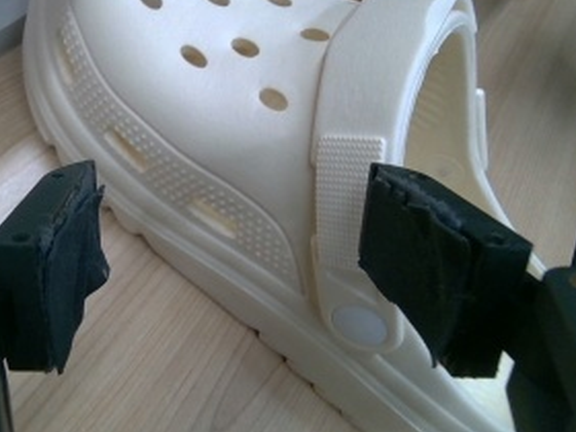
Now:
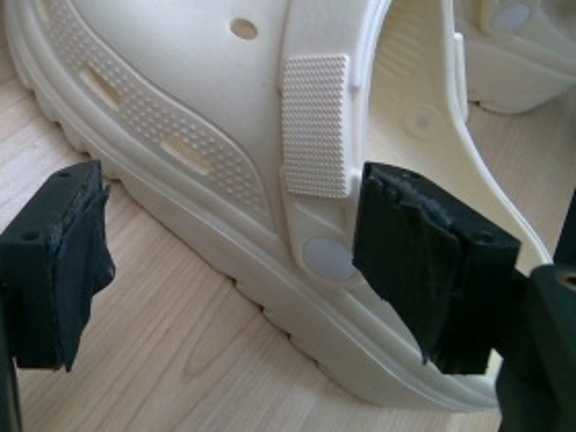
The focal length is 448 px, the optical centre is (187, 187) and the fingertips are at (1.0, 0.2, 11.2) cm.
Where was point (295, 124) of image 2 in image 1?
[329, 201]
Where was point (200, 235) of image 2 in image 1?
[224, 290]
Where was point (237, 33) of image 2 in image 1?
[267, 104]
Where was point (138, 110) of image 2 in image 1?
[165, 174]
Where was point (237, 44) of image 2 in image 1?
[267, 115]
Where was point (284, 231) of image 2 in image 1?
[312, 294]
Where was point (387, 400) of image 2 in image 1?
out of view
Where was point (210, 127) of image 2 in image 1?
[239, 195]
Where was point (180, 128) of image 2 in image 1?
[207, 194]
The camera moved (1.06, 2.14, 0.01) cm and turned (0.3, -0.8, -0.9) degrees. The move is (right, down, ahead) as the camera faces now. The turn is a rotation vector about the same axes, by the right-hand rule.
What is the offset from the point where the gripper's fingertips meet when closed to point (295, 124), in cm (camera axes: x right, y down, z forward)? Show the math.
In image 1: (329, 201)
Lens distortion: small
Without the rotation = (329, 201) rotated by (-0.3, 0.8, 0.9) degrees = (336, 206)
Parallax in y = 206 - 124 = 82 px
Pixels from centre = 206 - 187 = 19 px
Depth = (focal length * move down - pixels from centre * move ahead) / parallax = (448 * 2.14 - 19 * 0.01) / 82 = (958.72 - 0.19) / 82 = 958.53 / 82 = 11.7 cm
Right of the camera = (x - centre x) * depth / focal length = (295 - 187) * 11.7 / 448 = 2.8 cm
Down from the camera = (y - centre y) * depth / focal length = (124 - 187) * 11.7 / 448 = -1.6 cm
Offset = (right, down, depth) - fingertips = (2.8, -1.6, 11.7) - (1.0, 0.2, 11.2) = (1.8, -1.8, 0.5) cm
Between the fingers? maybe
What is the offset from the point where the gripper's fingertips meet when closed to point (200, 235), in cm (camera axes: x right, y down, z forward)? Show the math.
In image 1: (224, 290)
Lens distortion: small
Without the rotation = (224, 290) rotated by (-0.3, 0.8, 0.9) degrees = (229, 293)
Parallax in y = 293 - 235 = 58 px
Pixels from centre = 293 - 187 = 106 px
Depth = (focal length * move down - pixels from centre * move ahead) / parallax = (448 * 2.14 - 106 * 0.01) / 58 = (958.72 - 1.06) / 58 = 957.66 / 58 = 16.5 cm
Right of the camera = (x - centre x) * depth / focal length = (200 - 187) * 16.5 / 448 = 0.5 cm
Down from the camera = (y - centre y) * depth / focal length = (235 - 187) * 16.5 / 448 = 1.8 cm
Offset = (right, down, depth) - fingertips = (0.5, 1.8, 16.5) - (1.0, 0.2, 11.2) = (-0.5, 1.6, 5.3) cm
Between the fingers? no
